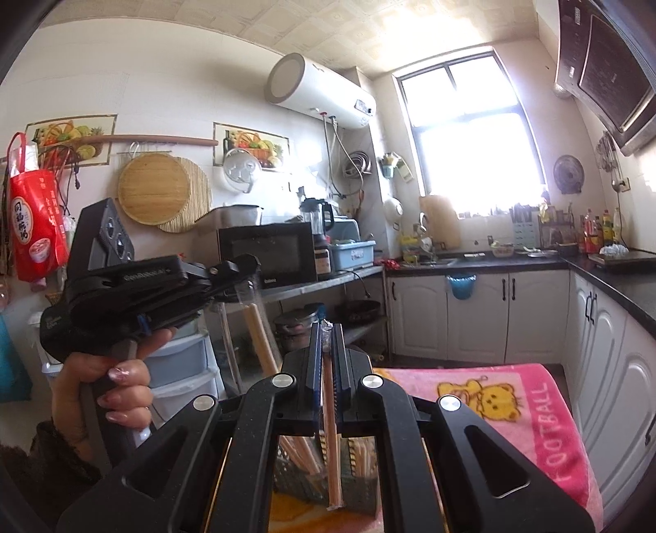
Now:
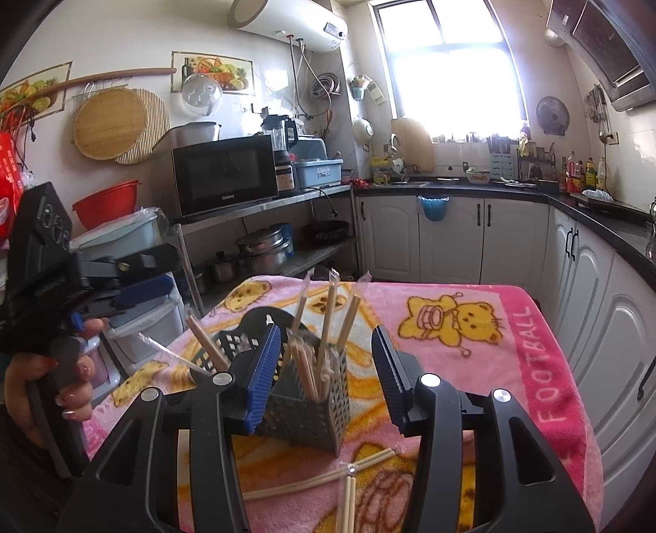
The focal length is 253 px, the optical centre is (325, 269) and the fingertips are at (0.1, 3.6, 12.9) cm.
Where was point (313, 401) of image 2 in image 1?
[363, 478]
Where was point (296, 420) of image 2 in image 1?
[344, 490]
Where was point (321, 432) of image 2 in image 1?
[365, 500]
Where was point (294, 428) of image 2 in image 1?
[342, 496]
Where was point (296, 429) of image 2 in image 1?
[343, 497]
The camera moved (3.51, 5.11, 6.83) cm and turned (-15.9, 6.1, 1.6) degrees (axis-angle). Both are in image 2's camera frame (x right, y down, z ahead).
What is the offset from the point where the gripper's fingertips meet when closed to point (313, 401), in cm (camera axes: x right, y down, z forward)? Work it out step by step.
In image 1: (363, 478)
Lens distortion: too large to triangulate
Depth by eye: about 20.1 cm
Right of the camera: about -1.1 cm
Down from the camera: about 11.6 cm
From the fingertips = (right, down, depth) - fingertips = (-1.1, 11.6, 20.1) - (0.1, 3.6, 12.9) = (-1.2, 8.0, 7.2) cm
Between the fingers? no
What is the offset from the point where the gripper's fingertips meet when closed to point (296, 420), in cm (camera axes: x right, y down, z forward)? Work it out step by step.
In image 1: (344, 490)
Lens distortion: too large to triangulate
Depth by eye: about 22.6 cm
Right of the camera: about -3.0 cm
Down from the camera: about 15.5 cm
From the fingertips = (right, down, depth) - fingertips = (-3.0, 15.5, 22.6) - (0.1, 3.6, 12.9) = (-3.1, 11.9, 9.7) cm
Between the fingers? no
